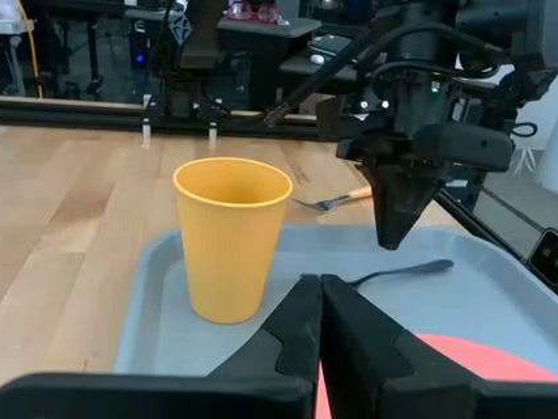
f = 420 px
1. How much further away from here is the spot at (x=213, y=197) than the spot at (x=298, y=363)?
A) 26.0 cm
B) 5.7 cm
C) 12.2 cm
A)
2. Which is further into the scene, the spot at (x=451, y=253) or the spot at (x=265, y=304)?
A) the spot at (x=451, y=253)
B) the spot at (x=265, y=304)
A)
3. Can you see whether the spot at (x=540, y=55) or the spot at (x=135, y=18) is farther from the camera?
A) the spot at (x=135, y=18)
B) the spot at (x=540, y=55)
A)
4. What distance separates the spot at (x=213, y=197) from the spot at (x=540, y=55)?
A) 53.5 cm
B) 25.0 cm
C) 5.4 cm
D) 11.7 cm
B)
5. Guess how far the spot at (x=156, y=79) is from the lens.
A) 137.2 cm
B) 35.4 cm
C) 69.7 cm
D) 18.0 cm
C)
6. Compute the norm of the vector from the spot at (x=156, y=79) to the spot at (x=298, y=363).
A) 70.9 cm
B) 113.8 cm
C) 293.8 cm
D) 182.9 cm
A)
